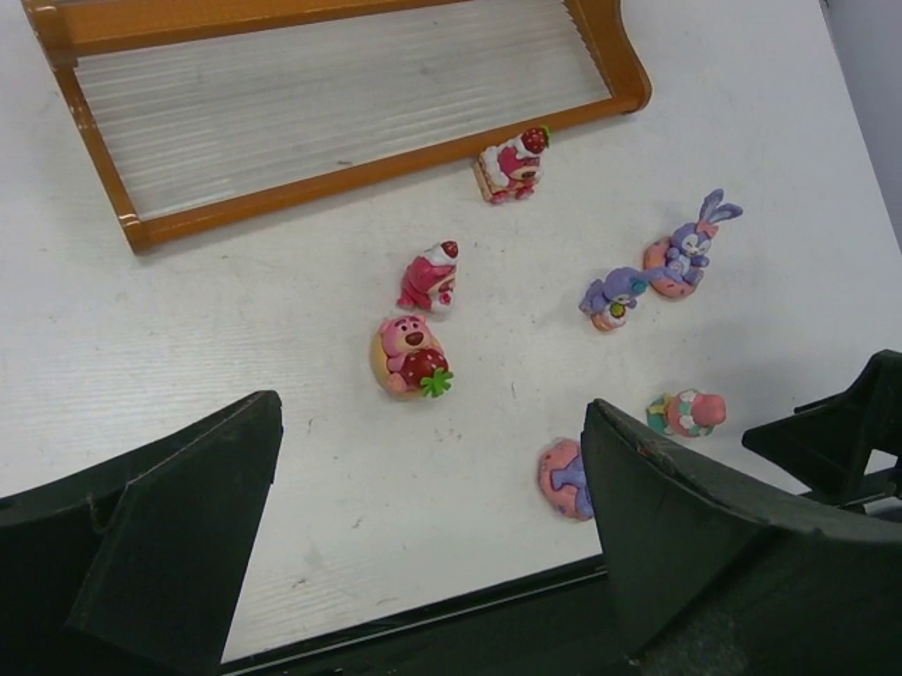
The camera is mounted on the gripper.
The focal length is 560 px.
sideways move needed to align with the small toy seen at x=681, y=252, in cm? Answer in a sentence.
The left-right offset of the small toy seen at x=681, y=252 with respect to the end effector is 22 cm right.

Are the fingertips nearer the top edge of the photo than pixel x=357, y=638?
Yes.

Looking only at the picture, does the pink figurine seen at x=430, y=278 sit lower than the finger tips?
No.

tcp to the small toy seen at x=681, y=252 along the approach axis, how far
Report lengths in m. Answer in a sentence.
The small toy seen at x=681, y=252 lies ahead of the gripper tips, along the gripper axis, by 0.32 m.

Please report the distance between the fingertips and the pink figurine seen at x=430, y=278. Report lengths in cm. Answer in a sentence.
The distance separating the pink figurine seen at x=430, y=278 from the fingertips is 26 cm.

